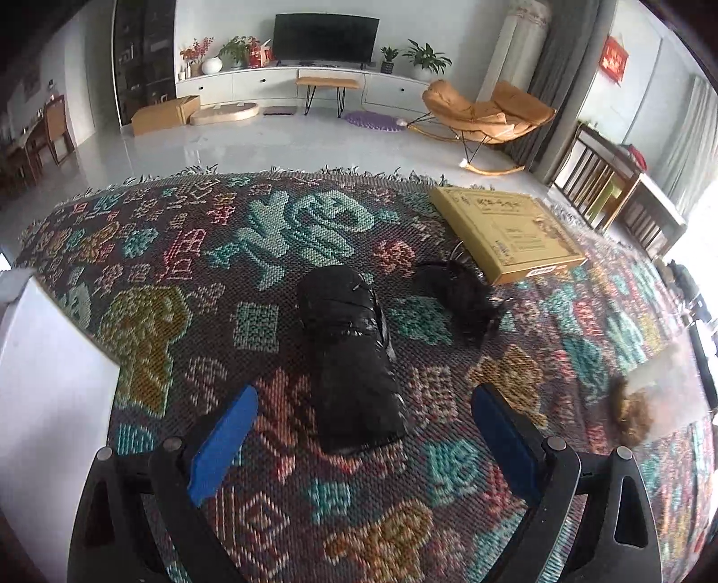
**Estimate the real-world distance between the flat yellow box near (507, 233) and the rocking chair near (485, 112).
(A) 186.2 inches
(B) 61.4 inches
(C) 106.9 inches**
B

**Let me check the distance from the point at (308, 472) to the point at (335, 441).
(A) 1.4 inches
(B) 0.6 inches
(C) 3.1 inches**
A

**The flat yellow box near (507, 233) or the rocking chair near (485, 112): which one is farther away from the camera?
(A) the flat yellow box
(B) the rocking chair**
B

**Which one's further back, the point at (480, 356) or the point at (327, 160)?
(A) the point at (327, 160)
(B) the point at (480, 356)**
A

**Say the depth of the point at (407, 212).
(A) 10.4 inches
(B) 7.1 inches**
A

